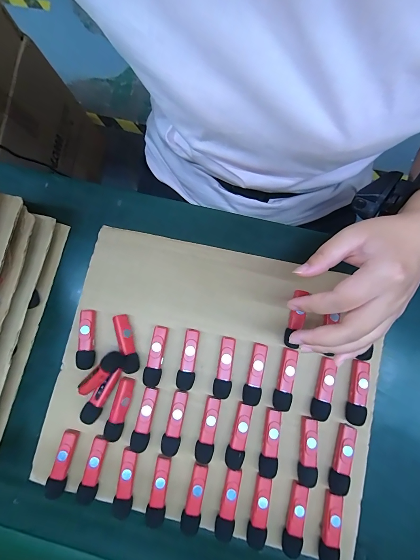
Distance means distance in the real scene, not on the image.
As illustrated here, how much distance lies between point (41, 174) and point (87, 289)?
6.56 inches

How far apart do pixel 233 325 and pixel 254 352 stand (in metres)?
0.040

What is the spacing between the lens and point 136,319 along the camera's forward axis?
0.329m

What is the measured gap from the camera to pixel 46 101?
75.2 centimetres

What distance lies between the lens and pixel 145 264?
33.9 centimetres

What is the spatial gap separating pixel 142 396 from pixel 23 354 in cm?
14.9

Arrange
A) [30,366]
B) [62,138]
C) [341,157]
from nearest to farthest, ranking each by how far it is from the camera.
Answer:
[341,157] < [30,366] < [62,138]

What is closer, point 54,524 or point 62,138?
point 54,524

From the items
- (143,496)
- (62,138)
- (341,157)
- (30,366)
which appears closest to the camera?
(341,157)

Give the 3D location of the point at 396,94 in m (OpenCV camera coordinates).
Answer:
(0.134, -0.133, 0.202)

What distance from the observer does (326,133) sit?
23.6 cm

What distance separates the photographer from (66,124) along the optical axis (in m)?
0.844

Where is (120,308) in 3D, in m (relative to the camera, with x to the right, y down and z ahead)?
(-0.104, 0.033, 0.328)

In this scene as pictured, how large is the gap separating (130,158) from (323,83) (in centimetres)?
106.6

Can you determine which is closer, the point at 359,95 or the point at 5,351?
the point at 359,95

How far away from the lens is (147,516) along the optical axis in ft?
0.954

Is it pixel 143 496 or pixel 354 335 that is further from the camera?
pixel 143 496

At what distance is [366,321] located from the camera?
21.5 cm

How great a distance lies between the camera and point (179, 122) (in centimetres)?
29.0

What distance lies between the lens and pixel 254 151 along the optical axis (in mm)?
284

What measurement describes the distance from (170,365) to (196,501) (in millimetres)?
136

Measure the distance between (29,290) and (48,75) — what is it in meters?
0.720

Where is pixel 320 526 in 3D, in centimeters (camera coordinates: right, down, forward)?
(11.4, 25.4, 29.0)
